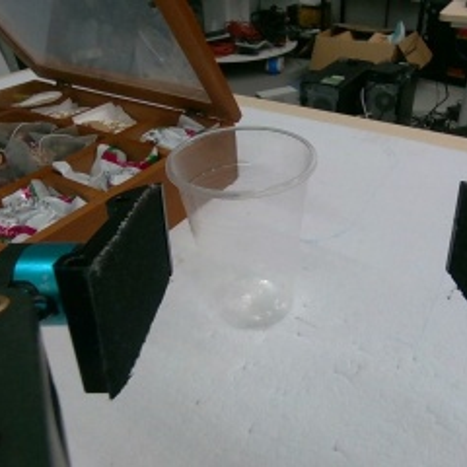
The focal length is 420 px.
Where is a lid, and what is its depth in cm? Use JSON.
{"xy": [123, 47], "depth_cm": 33.2}
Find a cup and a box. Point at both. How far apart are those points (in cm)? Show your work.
Cup: at (240, 170), depth ~ 23.3 cm
Box: at (349, 41), depth ~ 245.4 cm
Offset across the image ~ 116.7 cm
Depth offset = 245.4 - 23.3 = 222.1 cm
Total distance = sqrt(offset across the image**2 + depth offset**2) = sqrt(116.7**2 + 222.1**2) = 250.9 cm
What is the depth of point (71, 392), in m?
0.20
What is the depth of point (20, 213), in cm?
24.3
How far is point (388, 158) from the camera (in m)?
0.40
